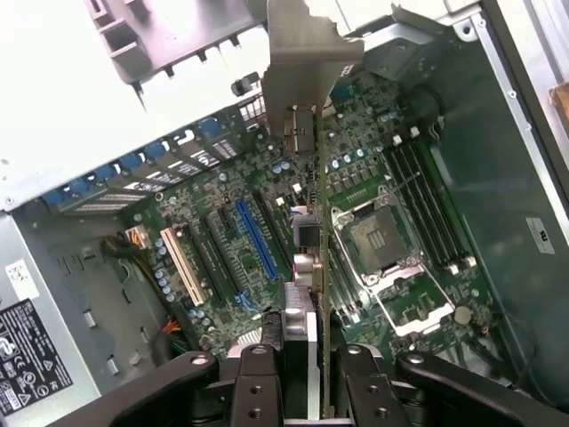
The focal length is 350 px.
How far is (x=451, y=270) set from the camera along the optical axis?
361 mm

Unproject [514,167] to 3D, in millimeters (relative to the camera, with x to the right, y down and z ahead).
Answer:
(166, -36, 250)

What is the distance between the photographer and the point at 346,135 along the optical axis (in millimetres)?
370

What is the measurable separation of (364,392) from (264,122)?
0.998ft

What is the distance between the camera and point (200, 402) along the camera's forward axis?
0.307 feet

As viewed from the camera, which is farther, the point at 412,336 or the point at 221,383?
the point at 412,336

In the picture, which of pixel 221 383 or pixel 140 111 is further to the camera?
pixel 140 111

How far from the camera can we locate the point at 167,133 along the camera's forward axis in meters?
0.220

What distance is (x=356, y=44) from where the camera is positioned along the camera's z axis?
9.3 cm

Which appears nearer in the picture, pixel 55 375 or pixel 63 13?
pixel 55 375

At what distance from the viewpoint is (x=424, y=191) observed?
0.370 m

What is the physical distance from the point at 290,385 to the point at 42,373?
203 millimetres

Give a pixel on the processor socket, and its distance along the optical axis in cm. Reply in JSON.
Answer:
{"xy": [378, 240], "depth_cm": 37.3}

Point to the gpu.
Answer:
(307, 178)

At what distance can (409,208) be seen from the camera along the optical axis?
371 millimetres

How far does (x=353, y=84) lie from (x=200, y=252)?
23.5 cm

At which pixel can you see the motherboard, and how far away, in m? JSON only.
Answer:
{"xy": [382, 178], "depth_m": 0.372}

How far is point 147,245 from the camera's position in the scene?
0.355 meters

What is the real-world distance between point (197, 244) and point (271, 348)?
0.271 metres

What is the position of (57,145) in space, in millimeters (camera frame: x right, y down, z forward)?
(-247, -79, 378)
